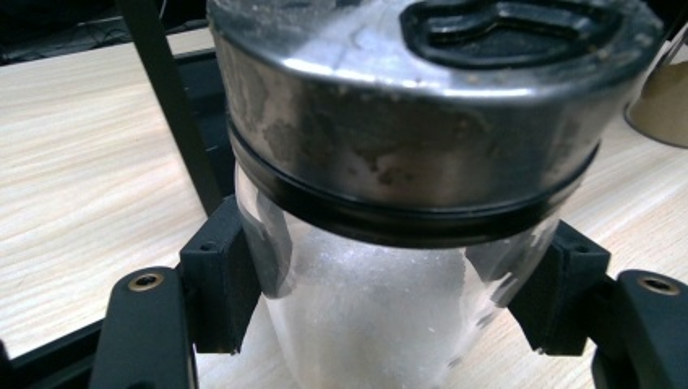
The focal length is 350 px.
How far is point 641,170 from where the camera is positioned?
0.762ft

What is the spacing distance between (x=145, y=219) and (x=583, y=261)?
206mm

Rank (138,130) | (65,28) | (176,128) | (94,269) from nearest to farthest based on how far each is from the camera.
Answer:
(176,128) → (94,269) → (138,130) → (65,28)

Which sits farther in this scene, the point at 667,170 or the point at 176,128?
the point at 667,170

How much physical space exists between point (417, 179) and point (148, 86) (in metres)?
0.329

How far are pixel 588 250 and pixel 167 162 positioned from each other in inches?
9.24

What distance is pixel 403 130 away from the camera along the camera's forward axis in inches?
1.53

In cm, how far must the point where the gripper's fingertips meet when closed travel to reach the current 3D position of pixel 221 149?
15.9

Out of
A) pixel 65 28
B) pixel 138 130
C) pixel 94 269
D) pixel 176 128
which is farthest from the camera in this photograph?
pixel 65 28

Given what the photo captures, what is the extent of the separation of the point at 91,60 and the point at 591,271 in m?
0.426

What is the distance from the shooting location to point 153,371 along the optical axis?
46mm

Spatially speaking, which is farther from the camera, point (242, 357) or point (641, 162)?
point (641, 162)

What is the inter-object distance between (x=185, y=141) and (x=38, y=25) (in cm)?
238.8

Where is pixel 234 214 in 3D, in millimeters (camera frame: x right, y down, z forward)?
(-26, 5, 84)

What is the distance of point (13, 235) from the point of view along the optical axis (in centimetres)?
18.9

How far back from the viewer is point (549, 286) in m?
0.074

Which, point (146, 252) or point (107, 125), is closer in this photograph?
point (146, 252)

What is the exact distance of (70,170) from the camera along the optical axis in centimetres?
22.7

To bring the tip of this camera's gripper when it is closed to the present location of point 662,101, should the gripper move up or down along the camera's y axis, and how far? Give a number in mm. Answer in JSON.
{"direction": "up", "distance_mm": 73}

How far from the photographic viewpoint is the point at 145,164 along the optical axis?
0.231 m

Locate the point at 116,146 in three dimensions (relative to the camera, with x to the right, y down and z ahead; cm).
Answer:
(-16.0, -3.4, 24.5)

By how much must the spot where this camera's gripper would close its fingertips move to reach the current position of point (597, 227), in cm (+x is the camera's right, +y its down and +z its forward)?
(13.4, 1.1, 8.4)

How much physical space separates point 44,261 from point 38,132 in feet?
0.433

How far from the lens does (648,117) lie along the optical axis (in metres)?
0.256

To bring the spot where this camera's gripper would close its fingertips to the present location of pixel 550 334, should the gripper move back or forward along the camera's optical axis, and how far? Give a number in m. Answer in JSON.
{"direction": "back", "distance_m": 0.039}

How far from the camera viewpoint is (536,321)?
79mm

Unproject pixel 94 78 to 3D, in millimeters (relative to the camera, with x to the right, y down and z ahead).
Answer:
(-225, -105, 315)
